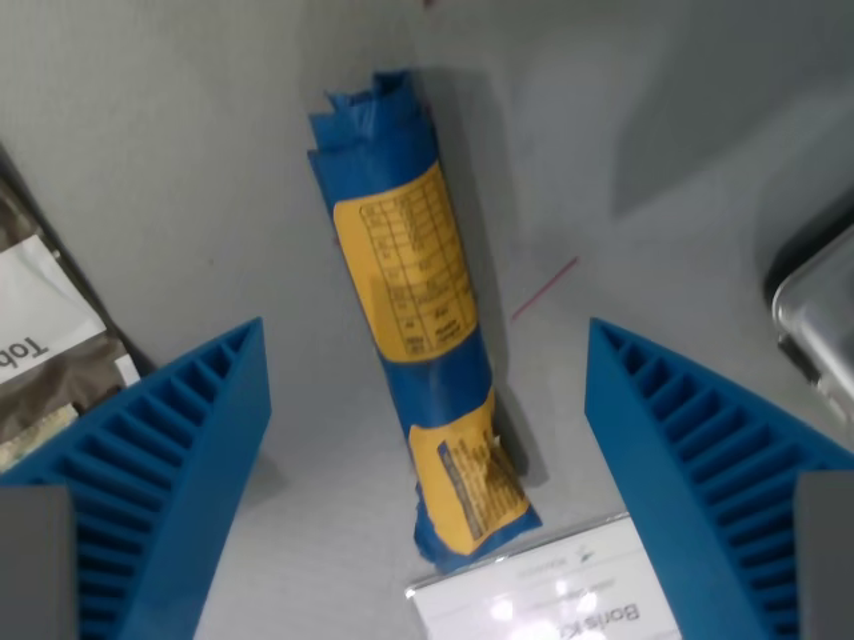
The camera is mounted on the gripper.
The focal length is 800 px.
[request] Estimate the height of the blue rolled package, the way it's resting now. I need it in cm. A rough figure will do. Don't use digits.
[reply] three centimetres
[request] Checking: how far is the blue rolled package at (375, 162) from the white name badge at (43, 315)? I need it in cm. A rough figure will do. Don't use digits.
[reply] twelve centimetres
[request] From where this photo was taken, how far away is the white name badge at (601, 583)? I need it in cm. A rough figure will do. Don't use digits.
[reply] thirty centimetres
